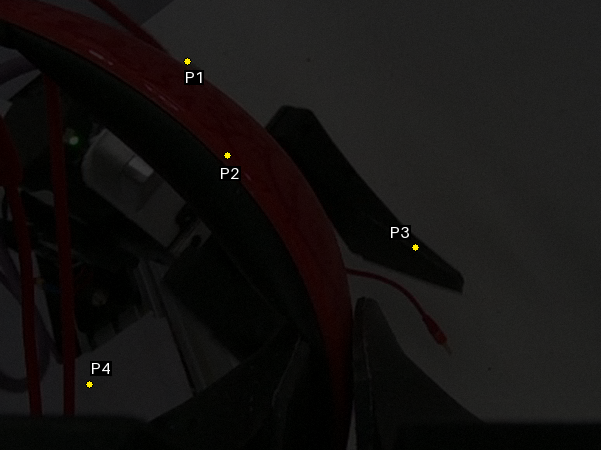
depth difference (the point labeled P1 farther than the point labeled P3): 448 mm.
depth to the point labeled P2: 107 mm.
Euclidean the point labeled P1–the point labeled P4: 387 mm.
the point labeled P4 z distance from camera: 591 mm.
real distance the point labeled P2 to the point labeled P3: 211 mm.
